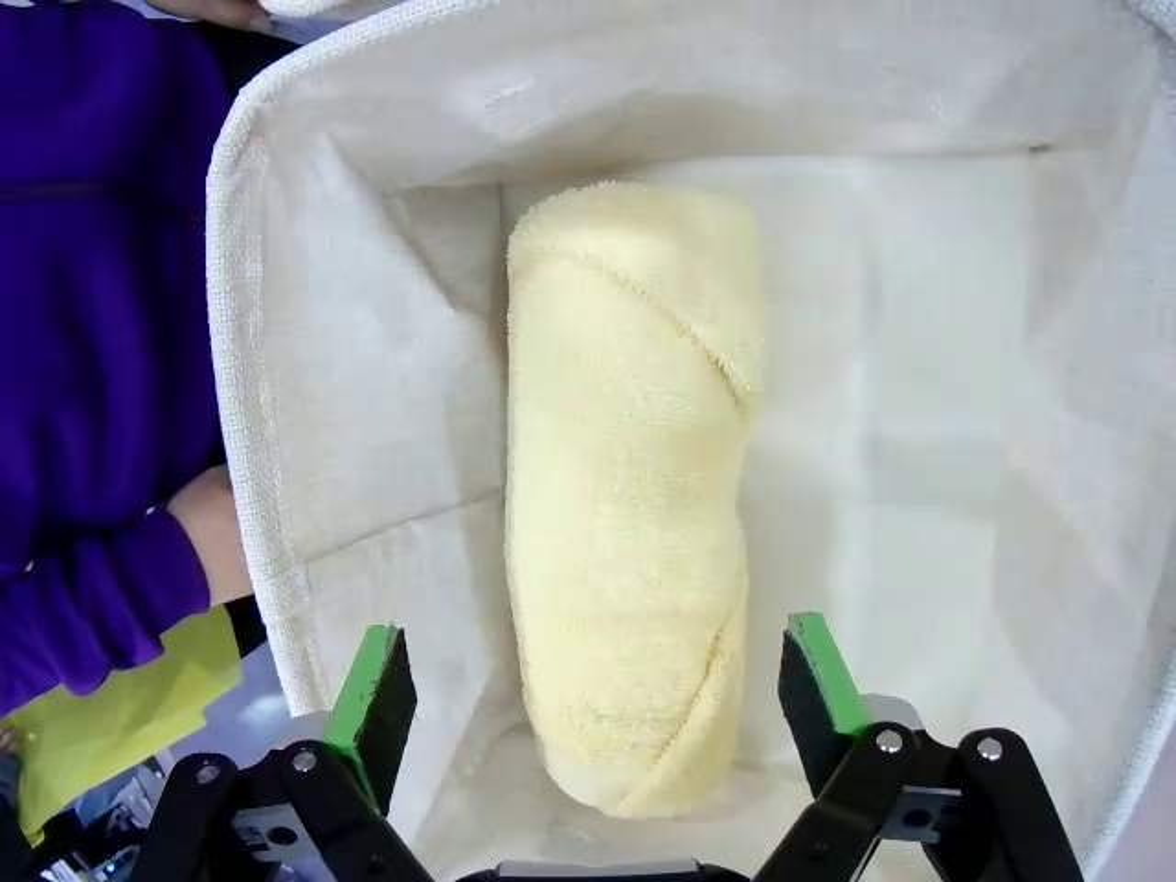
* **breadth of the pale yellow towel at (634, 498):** 7.2 cm
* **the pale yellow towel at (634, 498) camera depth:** 18.7 cm
